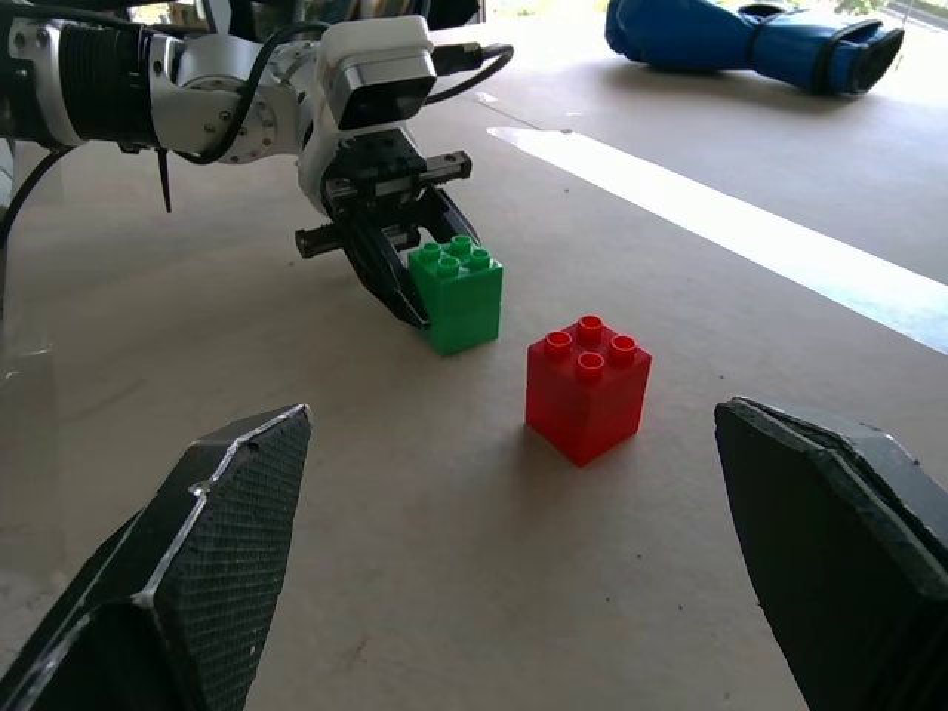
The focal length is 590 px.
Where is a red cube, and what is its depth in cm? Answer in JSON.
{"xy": [587, 371], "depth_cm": 18.6}
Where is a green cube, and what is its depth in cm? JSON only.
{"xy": [459, 277], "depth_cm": 23.7}
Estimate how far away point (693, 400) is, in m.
0.228
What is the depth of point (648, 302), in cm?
27.9
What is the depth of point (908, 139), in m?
0.426
